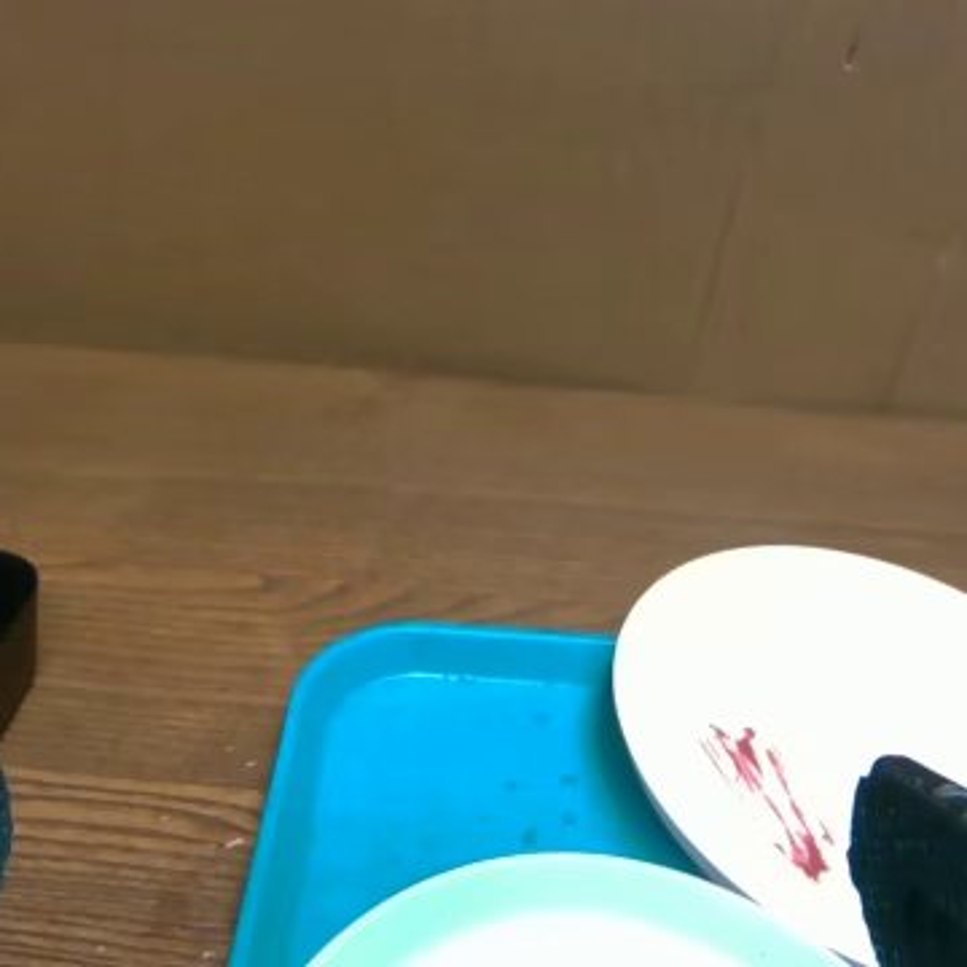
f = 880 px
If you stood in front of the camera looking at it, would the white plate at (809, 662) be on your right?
no
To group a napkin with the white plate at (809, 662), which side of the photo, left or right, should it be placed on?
right
